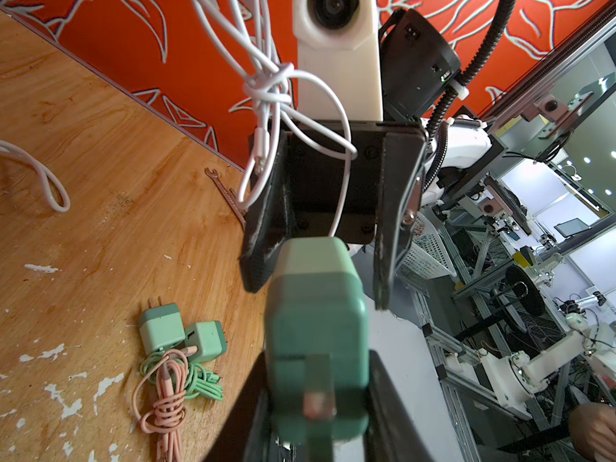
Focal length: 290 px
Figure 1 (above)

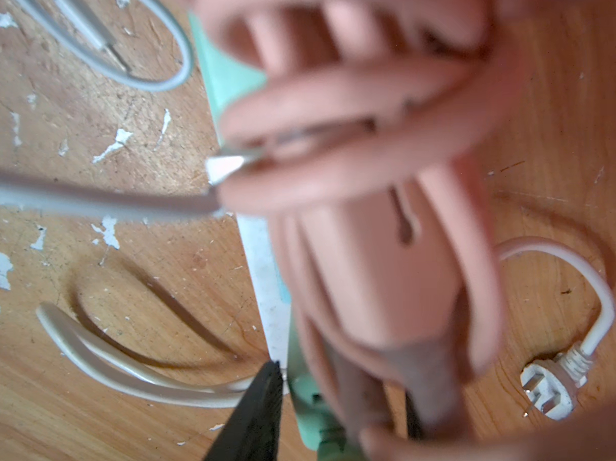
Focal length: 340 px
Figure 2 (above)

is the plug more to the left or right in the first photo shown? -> left
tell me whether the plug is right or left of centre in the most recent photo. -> right
